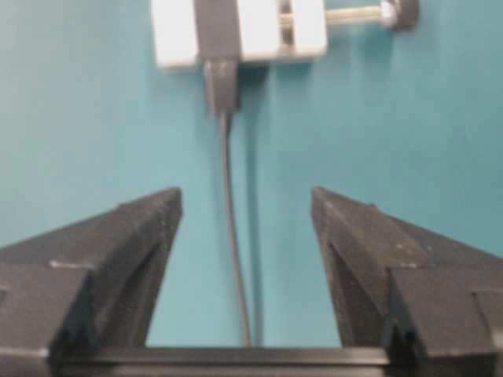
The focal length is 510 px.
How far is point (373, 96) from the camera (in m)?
0.21
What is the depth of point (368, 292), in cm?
9.9
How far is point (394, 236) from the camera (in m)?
0.10
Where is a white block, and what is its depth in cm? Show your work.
Location: (174, 16)
Endpoints: (154, 34), (195, 30)
Size in pixels = √((195 - 154)² + (34 - 30)²) = 41 px
Actual size ≈ 1.5 cm
Distance = focal length × actual size / size in pixels = 510 × 1.5 / 41 = 18.7 cm
